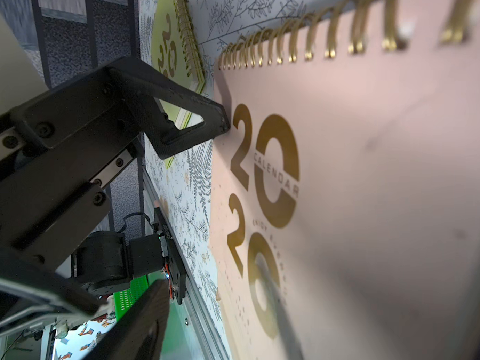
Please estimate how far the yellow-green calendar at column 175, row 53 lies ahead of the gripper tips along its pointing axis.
Around 21.0 cm
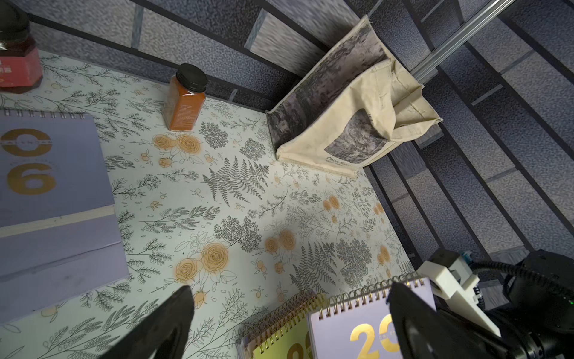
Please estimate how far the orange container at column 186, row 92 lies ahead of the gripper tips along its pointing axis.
Around 27.0 cm
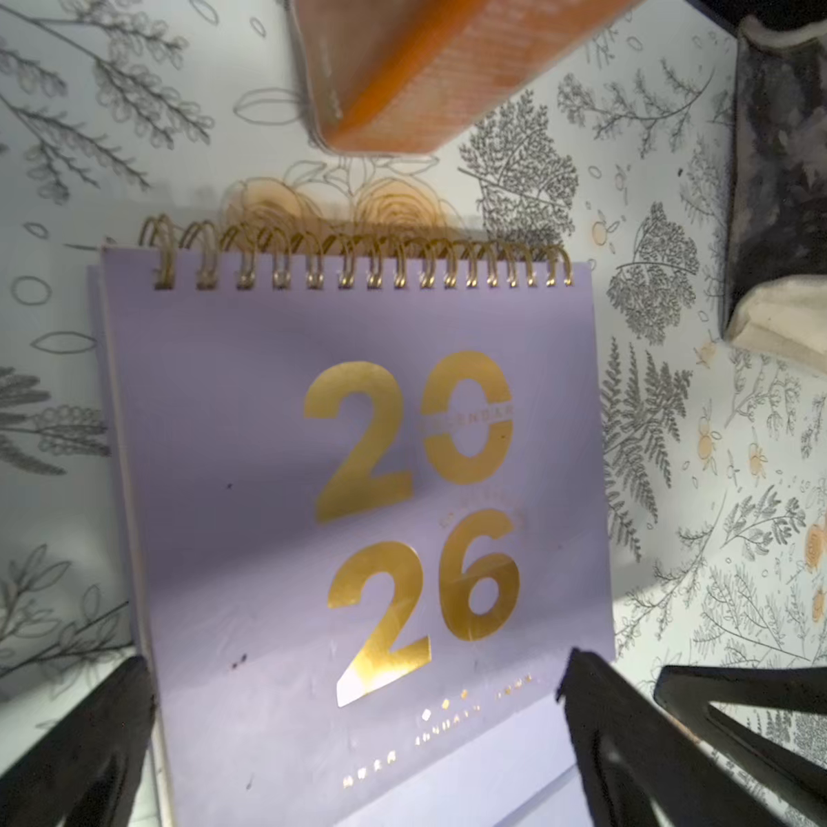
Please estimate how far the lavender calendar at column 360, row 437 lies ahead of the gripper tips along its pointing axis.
Around 4.5 cm
